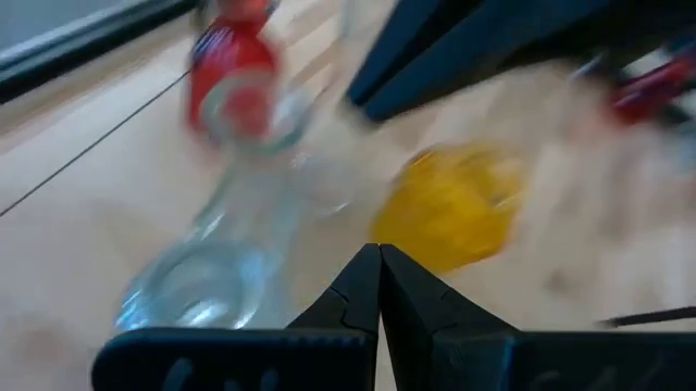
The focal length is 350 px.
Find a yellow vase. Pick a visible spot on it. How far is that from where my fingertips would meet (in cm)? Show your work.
Where the fingertips would meet: pixel (382, 260), depth ≈ 11.0 cm
Yellow vase: pixel (446, 216), depth ≈ 18.5 cm
Ahead = object depth - fingertip depth = 18.5 - 11.0 = 7.5 cm
Right of the fingertips ≈ 4.1 cm
Down from the fingertips ≈ -1.0 cm
Total distance = √(ahead² + right² + down²) = √(7.5² + 4.1² + (-1.0)²) = 8.6 cm
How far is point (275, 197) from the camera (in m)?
0.250
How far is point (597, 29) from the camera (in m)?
0.080
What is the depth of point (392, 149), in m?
0.362
